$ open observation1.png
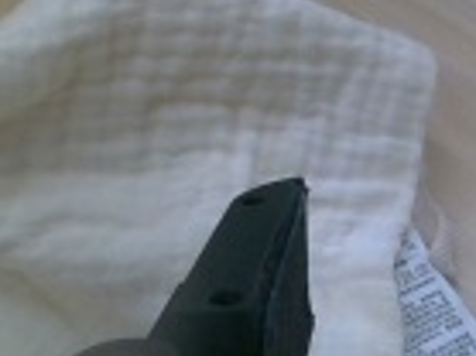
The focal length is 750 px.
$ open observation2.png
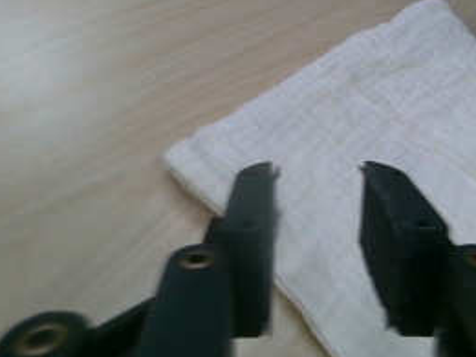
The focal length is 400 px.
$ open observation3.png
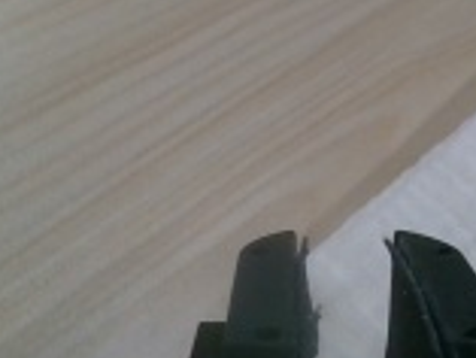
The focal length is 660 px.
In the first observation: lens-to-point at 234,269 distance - 8.0 cm
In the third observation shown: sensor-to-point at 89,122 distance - 16.7 cm
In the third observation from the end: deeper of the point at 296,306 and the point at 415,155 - The point at 415,155
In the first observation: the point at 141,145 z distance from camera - 22.1 cm
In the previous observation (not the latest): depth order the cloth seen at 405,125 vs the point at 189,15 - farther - The point at 189,15
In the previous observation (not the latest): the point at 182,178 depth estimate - 19.0 cm
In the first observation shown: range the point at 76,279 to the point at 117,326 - 1.7 cm
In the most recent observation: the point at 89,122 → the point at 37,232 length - 3.4 cm
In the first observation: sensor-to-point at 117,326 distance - 21.7 cm
